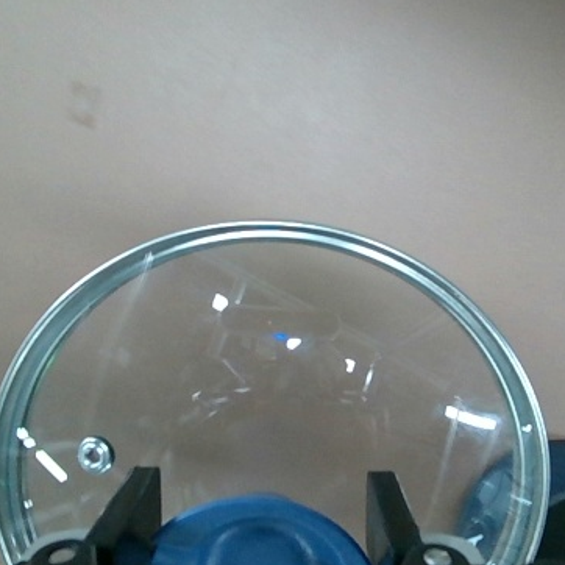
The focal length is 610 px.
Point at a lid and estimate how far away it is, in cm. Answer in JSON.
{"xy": [194, 375], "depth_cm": 42.9}
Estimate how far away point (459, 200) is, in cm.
45.6
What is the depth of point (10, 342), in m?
0.469
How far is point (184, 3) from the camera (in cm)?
43.0
